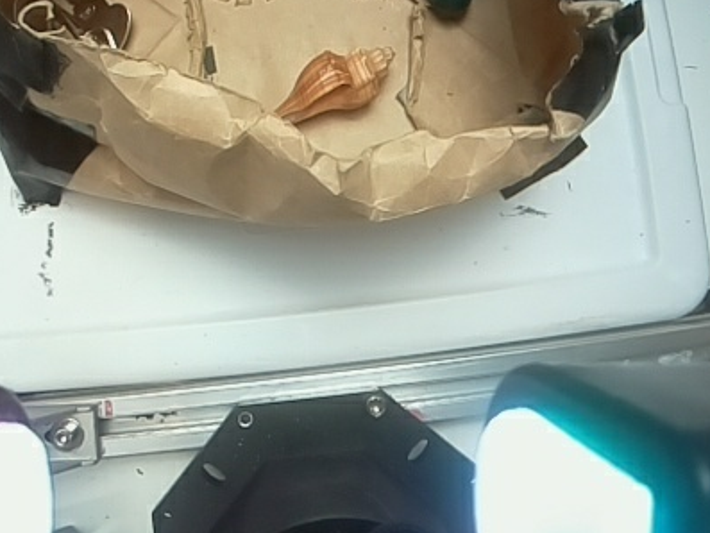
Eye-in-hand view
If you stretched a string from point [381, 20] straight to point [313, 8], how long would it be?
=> 0.034 meters
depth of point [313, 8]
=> 0.286 meters
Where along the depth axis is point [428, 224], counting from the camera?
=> 0.298 meters
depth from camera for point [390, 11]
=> 0.291 meters
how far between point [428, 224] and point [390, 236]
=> 0.020 meters
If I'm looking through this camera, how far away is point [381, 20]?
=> 0.290 meters
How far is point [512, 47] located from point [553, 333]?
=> 0.140 meters
